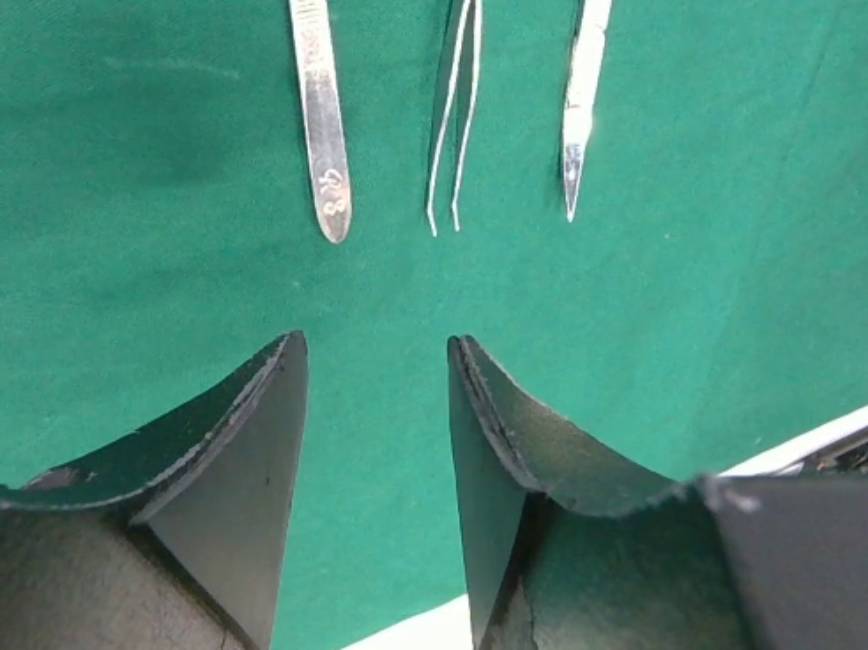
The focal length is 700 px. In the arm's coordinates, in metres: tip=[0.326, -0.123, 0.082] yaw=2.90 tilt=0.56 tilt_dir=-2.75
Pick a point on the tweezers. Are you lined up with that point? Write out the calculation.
Tweezers: at (464, 29)
Spot straight below the gripper: (284, 216)
Error right in the image ≈ 0.053 m
Error up in the image ≈ 0.048 m
Image right, in the arm's axes = (cos(yaw), sin(yaw)) = (cos(2.90), sin(2.90)) = (-0.971, 0.239)
Image up, in the arm's axes = (-sin(yaw), cos(yaw)) = (-0.239, -0.971)
Move = error right · image right + error up · image up = 0.053 · (-0.971, 0.239) + 0.048 · (-0.239, -0.971) = (-0.063, -0.034) m
New position = tip + move = (0.326, -0.123) + (-0.063, -0.034) = (0.263, -0.157) m
Length of the move = √((-0.063)² + (-0.034)²) = 0.072 m
Lined up (within 0.02 m)? 0.072 ≥ 0.02, so no
